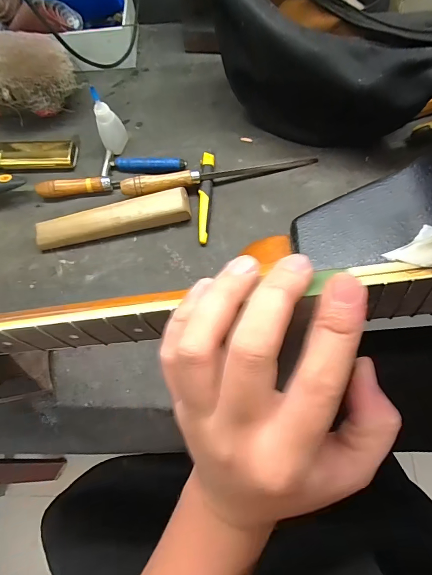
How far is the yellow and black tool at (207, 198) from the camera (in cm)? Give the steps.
Edges: (209, 152), (201, 245)
Physical size across the line of sight ≈ 11.1 cm
Apparent size = √((209 - 201)² + (245 - 152)²) = 93 px
Focal length ≈ 350 px
Distance from the camera = focal length × physical size / apparent size = 350 × 11.1 / 93 = 41.8 cm
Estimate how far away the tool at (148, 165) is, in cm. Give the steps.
Edges: (109, 165), (186, 166)
Physical size across the line of sight ≈ 9.5 cm
Apparent size = √((186 - 109)² + (166 - 165)²) = 77 px
Distance from the camera = focal length × physical size / apparent size = 350 × 9.5 / 77 = 43.2 cm
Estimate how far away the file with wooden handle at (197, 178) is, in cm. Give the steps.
Edges: (119, 189), (317, 161)
Physical size across the line of sight ≈ 23.7 cm
Apparent size = √((317 - 119)² + (189 - 161)²) = 200 px
Distance from the camera = focal length × physical size / apparent size = 350 × 23.7 / 200 = 41.5 cm
